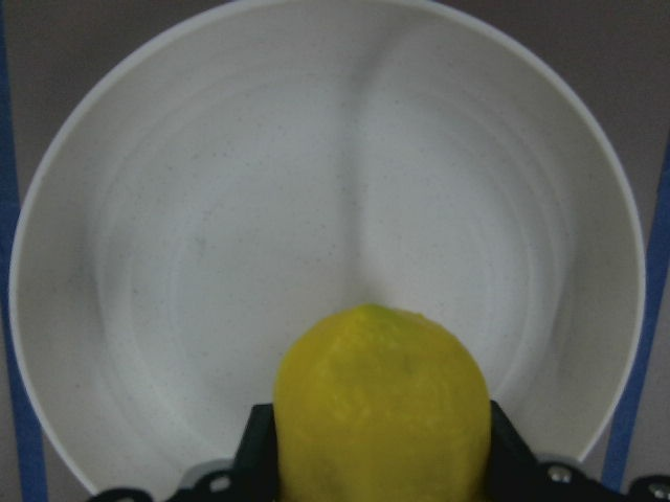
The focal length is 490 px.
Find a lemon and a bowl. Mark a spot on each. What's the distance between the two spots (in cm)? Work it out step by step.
Lemon: at (382, 410), depth ≈ 12.2 cm
Bowl: at (289, 162), depth ≈ 16.2 cm
Difference across the image ≈ 7.4 cm
Depth difference = 16.2 − 12.2 = 4.0 cm
Total distance = √(difference across the image² + depth difference²) = √(7.4² + 4.0²) = 8.4 cm
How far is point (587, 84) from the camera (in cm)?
16.4
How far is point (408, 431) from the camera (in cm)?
12.0
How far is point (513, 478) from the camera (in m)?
0.114
